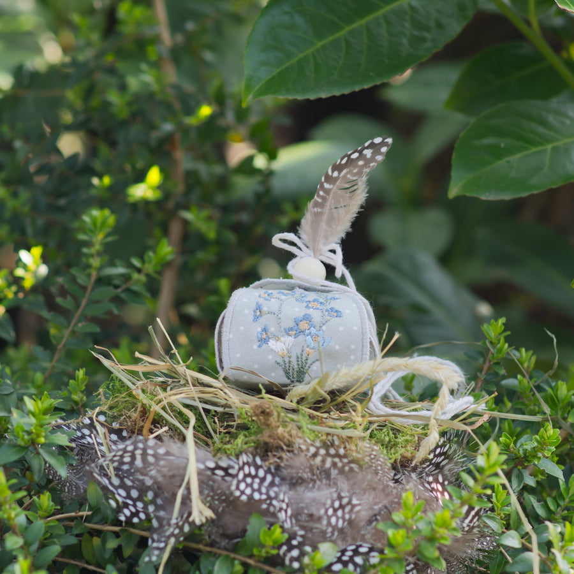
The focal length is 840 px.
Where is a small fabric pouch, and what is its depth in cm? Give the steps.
Pixel: (291, 333)
Endpoints: (215, 342), (368, 324)
Size in the image = sqrt((368 - 215)^2 + (342 - 324)^2) = 154 px
Physical size: about 7.7 cm
Depth = focal length * physical size / size in the image = 840 * 7.7 / 154 = 42.0 cm
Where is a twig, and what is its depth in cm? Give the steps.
Pixel: (72, 324)
Endpoints: (45, 379), (96, 270)
Size in the image = sqrt((96 - 45)^2 + (379 - 270)^2) = 120 px
Physical size: about 7.2 cm
Depth = focal length * physical size / size in the image = 840 * 7.2 / 120 = 50.4 cm
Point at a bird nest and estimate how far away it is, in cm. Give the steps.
Pixel: (266, 411)
Endpoints: (103, 395), (479, 423)
Size in the image = sqrt((479 - 103)^2 + (423 - 395)^2) = 377 px
Physical size: about 18.2 cm
Depth = focal length * physical size / size in the image = 840 * 18.2 / 377 = 40.6 cm
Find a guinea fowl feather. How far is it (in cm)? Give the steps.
Pixel: (340, 196)
Endpoints: (308, 247), (377, 137)
Size in the image = sqrt((377 - 308)^2 + (247 - 137)^2) = 130 px
Physical size: about 6.9 cm
Depth = focal length * physical size / size in the image = 840 * 6.9 / 130 = 44.6 cm
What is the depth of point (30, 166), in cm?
64.9
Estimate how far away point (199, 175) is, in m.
0.717
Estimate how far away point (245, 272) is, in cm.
74.2
